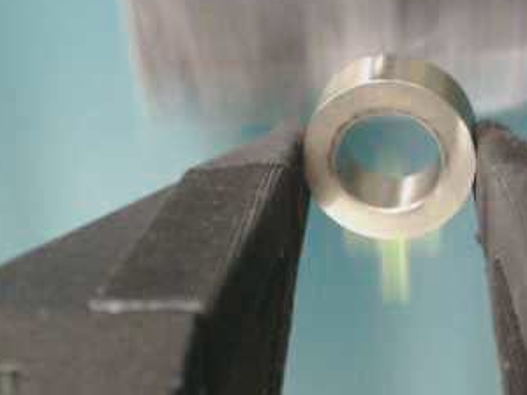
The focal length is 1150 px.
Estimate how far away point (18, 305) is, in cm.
9.0
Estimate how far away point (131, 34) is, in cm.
21.4
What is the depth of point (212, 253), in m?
0.10
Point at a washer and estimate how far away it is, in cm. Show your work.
Pixel: (378, 205)
Endpoints: (390, 57), (390, 238)
Size in pixels = 238 - 57 = 181 px
True size ≈ 2.4 cm
Distance from the camera = focal length * true size / size in pixels = 1150 * 2.4 / 181 = 15.2 cm
